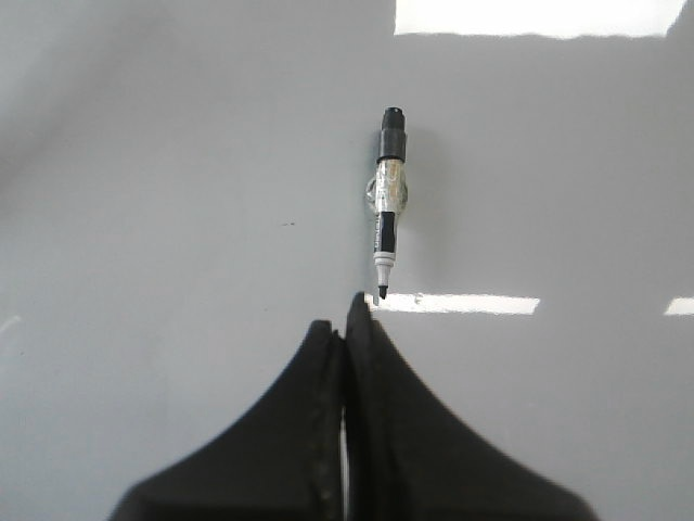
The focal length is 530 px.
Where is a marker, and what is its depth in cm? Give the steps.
Position in the image: (388, 189)
Opposite edges: (386, 110), (389, 276)
Apparent size = √((389 − 386)² + (276 − 110)²) = 166 px
True size ≈ 11.9 cm
Depth = focal length × true size / apparent size = 530 × 11.9 / 166 = 38.0 cm
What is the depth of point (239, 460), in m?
0.06
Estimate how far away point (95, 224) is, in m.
0.38
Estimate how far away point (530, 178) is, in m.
0.39
